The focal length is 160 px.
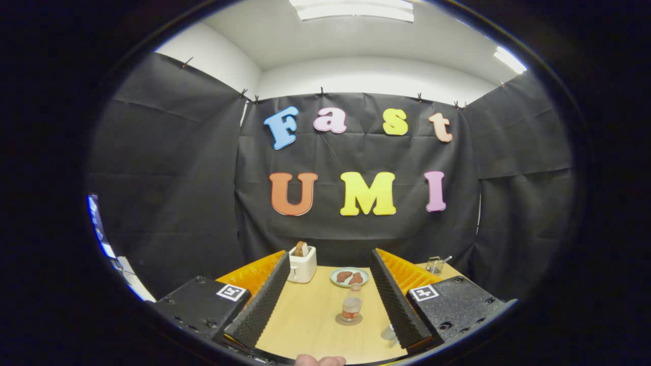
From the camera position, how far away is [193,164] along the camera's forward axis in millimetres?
664

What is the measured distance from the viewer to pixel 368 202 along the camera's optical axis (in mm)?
962

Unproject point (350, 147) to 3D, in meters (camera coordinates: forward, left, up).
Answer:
(1.005, -0.126, 0.273)

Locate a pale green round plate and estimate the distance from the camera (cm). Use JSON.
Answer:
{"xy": [335, 277], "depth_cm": 73.5}

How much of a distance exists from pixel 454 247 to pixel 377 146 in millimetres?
1030

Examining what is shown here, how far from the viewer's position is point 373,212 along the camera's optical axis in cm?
95.0

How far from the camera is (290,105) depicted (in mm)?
1081

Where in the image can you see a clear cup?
(389, 333)

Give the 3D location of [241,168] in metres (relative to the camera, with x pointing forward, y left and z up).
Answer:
(1.000, 0.610, 0.129)

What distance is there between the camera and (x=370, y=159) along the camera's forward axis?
987 mm

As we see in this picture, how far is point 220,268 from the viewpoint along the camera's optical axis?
2.413 feet

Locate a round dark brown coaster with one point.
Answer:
[358,319]

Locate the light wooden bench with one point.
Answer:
(310,325)

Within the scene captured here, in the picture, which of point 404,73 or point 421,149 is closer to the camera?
point 421,149

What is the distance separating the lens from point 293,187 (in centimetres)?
100.5

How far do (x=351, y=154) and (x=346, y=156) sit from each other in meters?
0.035

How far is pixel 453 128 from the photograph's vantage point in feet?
3.046

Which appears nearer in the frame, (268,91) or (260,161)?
(260,161)

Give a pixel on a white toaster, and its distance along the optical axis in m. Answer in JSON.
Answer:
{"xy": [302, 267], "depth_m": 0.650}

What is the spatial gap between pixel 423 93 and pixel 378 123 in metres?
0.796

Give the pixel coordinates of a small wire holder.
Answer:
(435, 264)

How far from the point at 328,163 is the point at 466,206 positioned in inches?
41.61
